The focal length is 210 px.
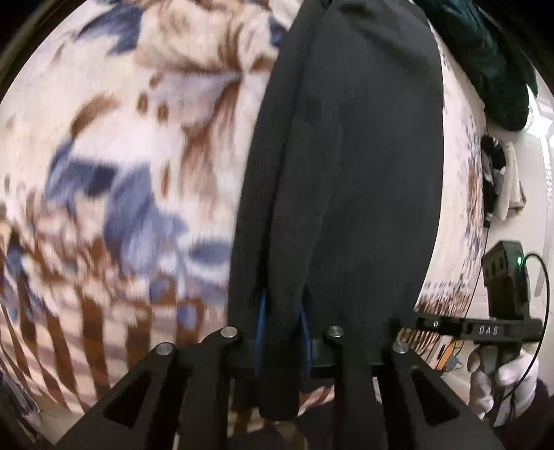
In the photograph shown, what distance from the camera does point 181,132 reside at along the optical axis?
0.292 feet

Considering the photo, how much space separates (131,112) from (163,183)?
45mm

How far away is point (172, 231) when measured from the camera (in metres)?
0.097

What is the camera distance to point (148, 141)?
0.272ft

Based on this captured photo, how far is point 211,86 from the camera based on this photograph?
0.291 feet

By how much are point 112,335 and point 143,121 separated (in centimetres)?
12.4

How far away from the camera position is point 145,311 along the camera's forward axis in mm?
96

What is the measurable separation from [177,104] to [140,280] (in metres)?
0.095

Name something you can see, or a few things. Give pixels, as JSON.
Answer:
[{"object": "long black garment", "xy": [346, 166]}, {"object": "dark green garment", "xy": [485, 62]}, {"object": "patterned fleece blanket", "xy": [131, 156]}]

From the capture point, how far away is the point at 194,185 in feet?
0.318

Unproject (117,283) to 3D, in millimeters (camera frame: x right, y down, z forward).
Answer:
(-87, 27, 87)

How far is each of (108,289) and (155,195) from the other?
0.060 metres

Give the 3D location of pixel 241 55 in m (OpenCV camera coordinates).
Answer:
(-0.021, -0.105, 0.089)

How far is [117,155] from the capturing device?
3.03 inches

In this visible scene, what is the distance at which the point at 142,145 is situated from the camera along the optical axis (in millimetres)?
82
